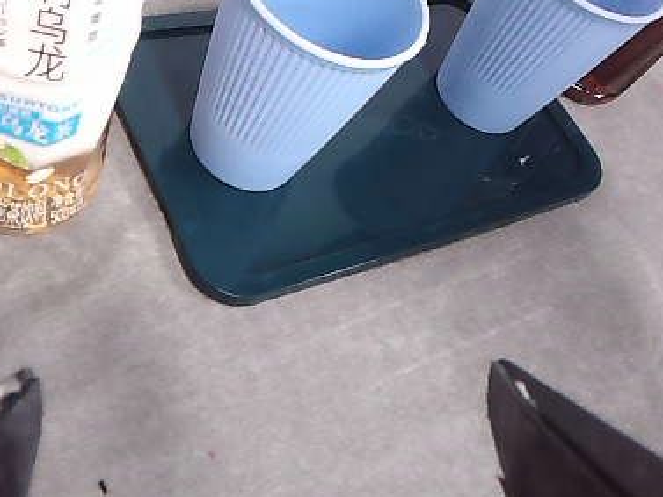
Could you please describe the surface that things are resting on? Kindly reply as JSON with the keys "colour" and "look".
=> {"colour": "grey", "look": "flat, with faint mottled marks"}
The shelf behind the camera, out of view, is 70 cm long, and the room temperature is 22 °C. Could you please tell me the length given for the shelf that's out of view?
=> 70 cm
How far into the scene is the tray at (393,197), counting from the camera? Report lengths in centimetres.
=> 40.5 centimeters
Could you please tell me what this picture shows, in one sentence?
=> A gripper's view of two light blue ribbed cups on a dark teal tray, with part of a labelled oolong tea bottle to the left.
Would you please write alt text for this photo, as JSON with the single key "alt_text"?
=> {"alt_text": "Two ribbed blue cups on a dark tray, beside a bottle of oolong tea, with dark gripper fingers at the lower edges"}
